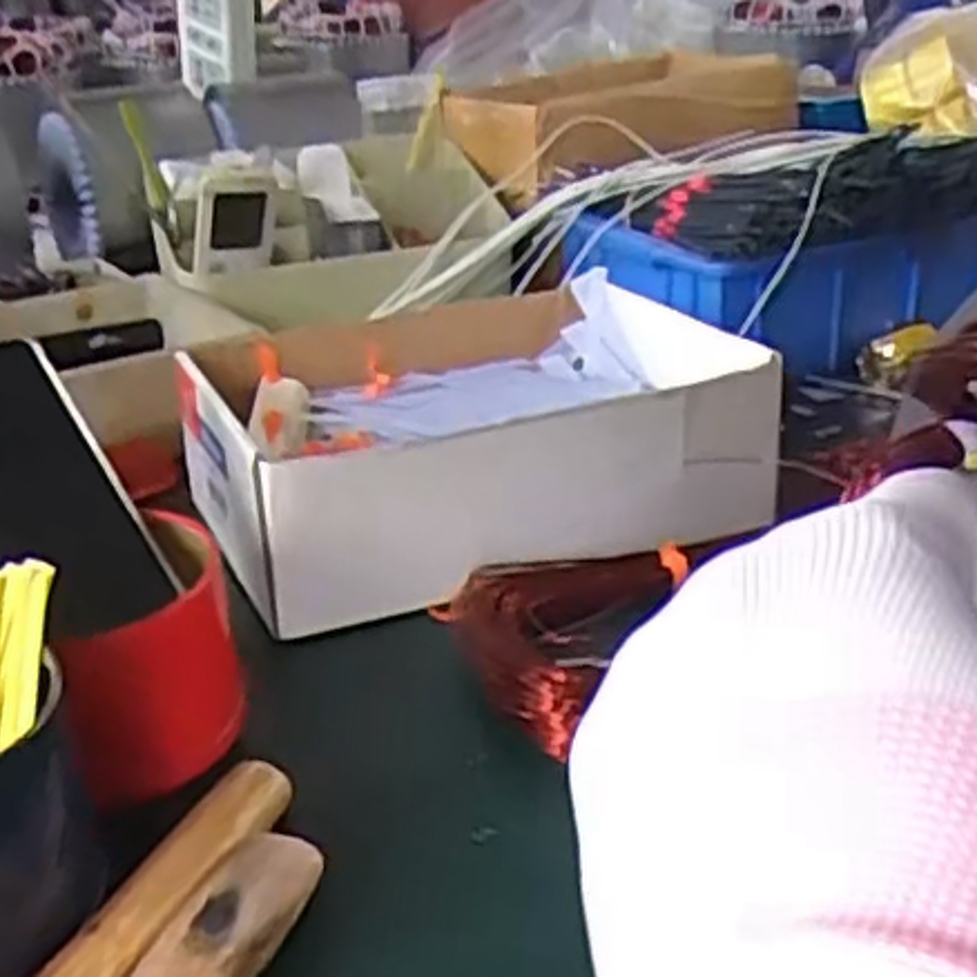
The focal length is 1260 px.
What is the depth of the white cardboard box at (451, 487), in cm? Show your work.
Edges: (193, 503), (782, 397)
True size ≈ 28.2 cm
Apparent size = √((782 - 193)² + (503 - 397)²) = 598 px
Distance from the camera = focal length · true size / apparent size = 1260 · 28.2 / 598 = 59.4 cm
